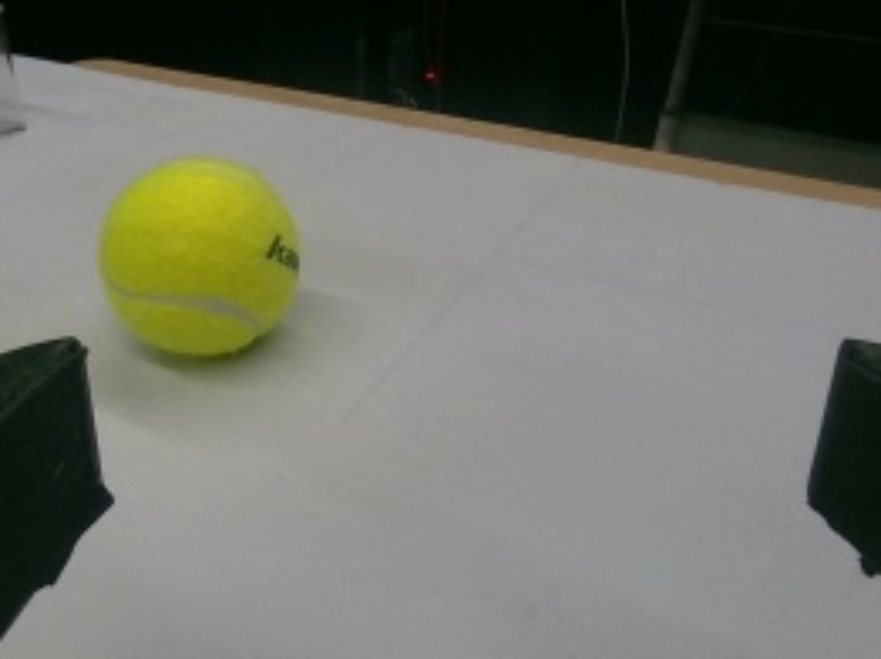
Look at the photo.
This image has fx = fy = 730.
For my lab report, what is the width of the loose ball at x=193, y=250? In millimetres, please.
60 mm
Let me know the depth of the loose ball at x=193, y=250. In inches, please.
8.5 in
